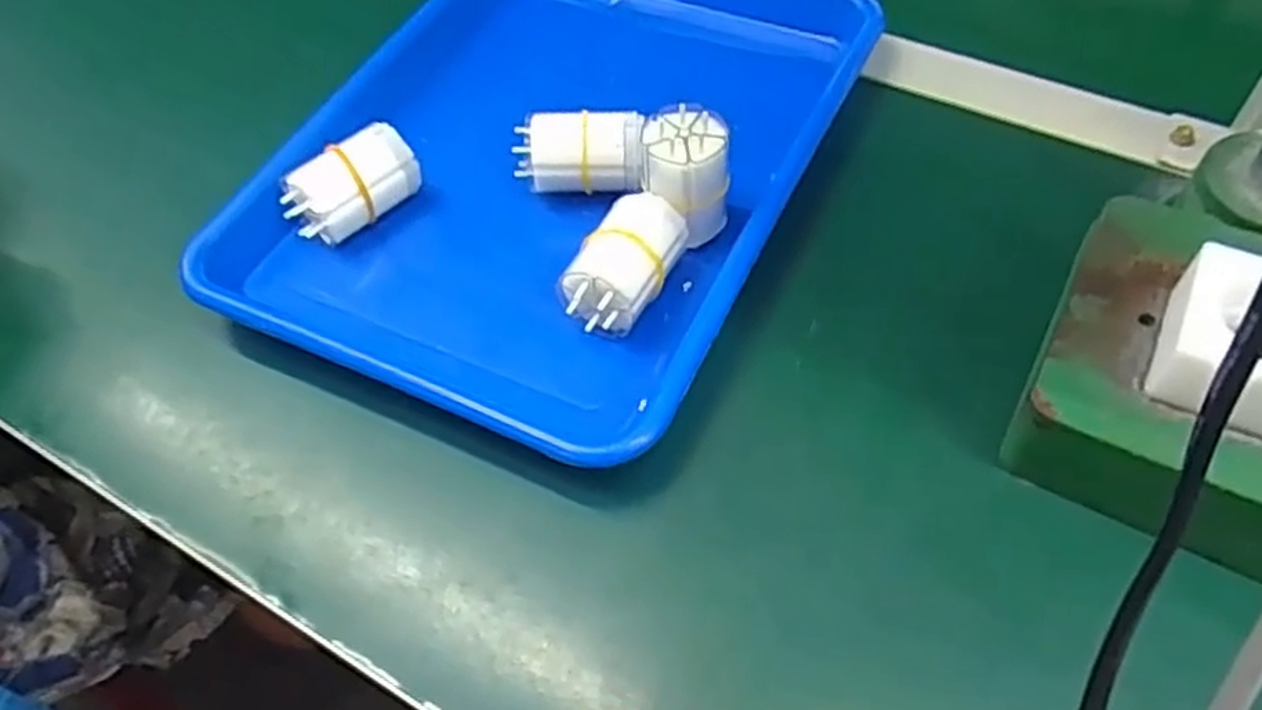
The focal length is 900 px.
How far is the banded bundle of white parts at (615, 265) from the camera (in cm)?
40.9
